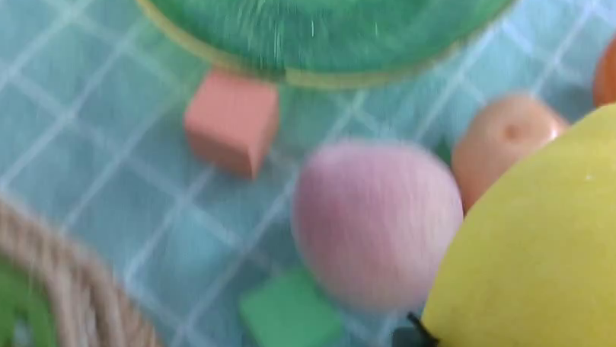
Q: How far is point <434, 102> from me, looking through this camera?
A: About 0.387 m.
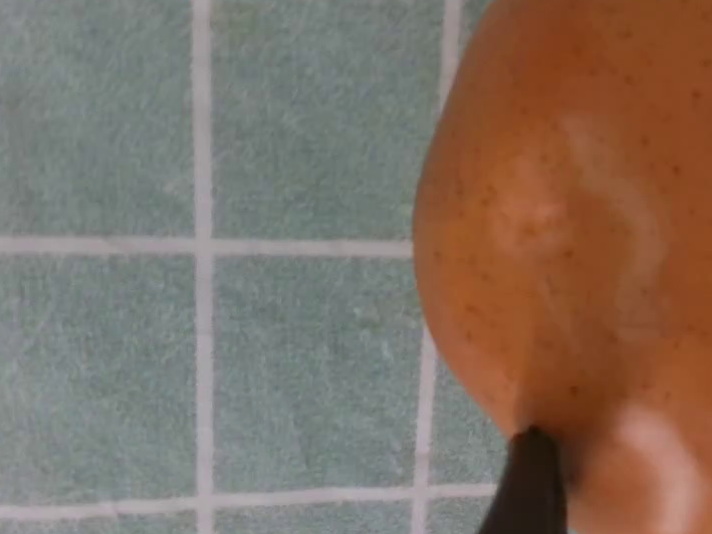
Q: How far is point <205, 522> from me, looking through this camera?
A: About 0.172 m.
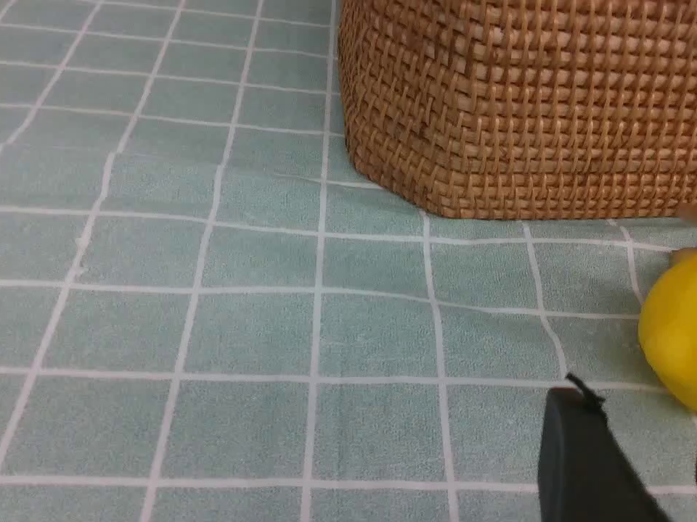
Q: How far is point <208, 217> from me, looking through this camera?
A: About 0.290 m.
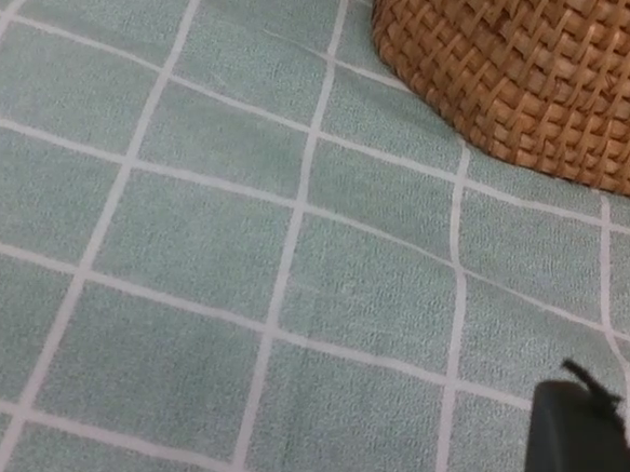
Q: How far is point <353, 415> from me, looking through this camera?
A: About 0.230 m.
